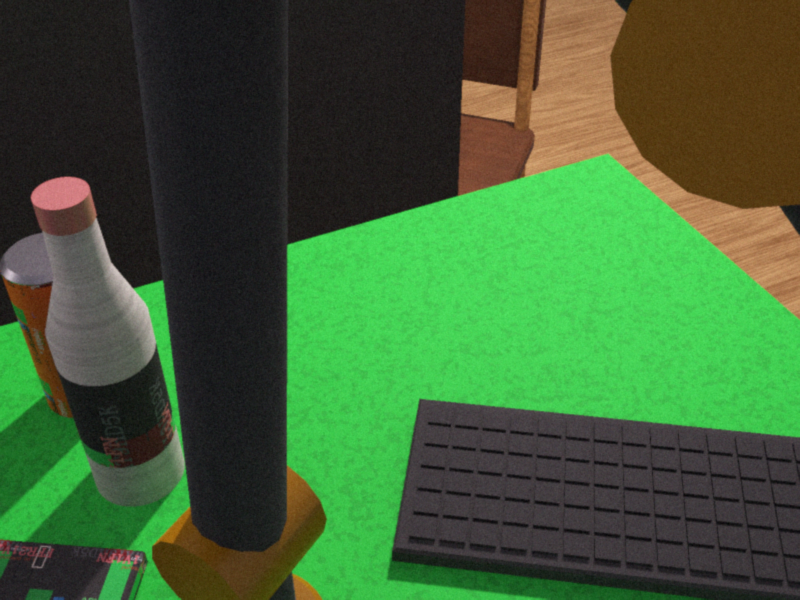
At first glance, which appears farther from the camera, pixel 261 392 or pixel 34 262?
pixel 34 262

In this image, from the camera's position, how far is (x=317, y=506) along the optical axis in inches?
19.33

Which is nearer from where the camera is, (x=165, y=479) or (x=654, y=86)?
(x=654, y=86)

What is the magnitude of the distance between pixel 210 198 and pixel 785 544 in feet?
1.493

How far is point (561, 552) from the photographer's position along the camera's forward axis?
1.980 feet

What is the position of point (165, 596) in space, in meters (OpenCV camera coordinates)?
(-0.143, 0.181, 0.599)

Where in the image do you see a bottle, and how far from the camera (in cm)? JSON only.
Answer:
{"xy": [106, 354], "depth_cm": 56.0}

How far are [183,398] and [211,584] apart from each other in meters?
0.116

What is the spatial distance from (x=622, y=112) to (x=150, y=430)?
0.456 meters

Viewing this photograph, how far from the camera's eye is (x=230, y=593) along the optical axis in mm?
454

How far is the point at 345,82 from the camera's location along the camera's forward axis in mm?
1169

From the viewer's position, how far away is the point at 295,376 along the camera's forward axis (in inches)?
29.06

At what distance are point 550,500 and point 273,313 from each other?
1.078 feet

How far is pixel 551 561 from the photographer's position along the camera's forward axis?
0.599 m

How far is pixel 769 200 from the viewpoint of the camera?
0.221 metres

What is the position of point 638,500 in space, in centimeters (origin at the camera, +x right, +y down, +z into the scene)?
(15.3, 12.8, 62.9)

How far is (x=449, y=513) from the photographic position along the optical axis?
0.623 meters

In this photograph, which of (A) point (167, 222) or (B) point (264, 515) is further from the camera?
(B) point (264, 515)
